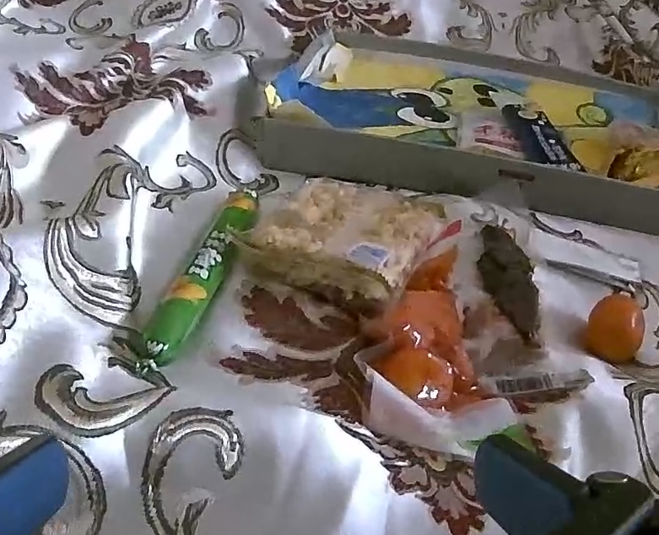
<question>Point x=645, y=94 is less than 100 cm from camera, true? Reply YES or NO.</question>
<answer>YES.</answer>
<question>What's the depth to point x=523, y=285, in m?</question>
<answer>Approx. 0.308 m.</answer>
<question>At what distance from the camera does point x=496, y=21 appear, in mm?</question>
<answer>Approx. 671 mm.</answer>
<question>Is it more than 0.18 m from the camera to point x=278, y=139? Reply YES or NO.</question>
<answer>YES.</answer>
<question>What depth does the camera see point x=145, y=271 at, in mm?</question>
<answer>Approx. 267 mm.</answer>
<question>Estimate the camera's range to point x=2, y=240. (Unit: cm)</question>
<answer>Approx. 21.4 cm.</answer>
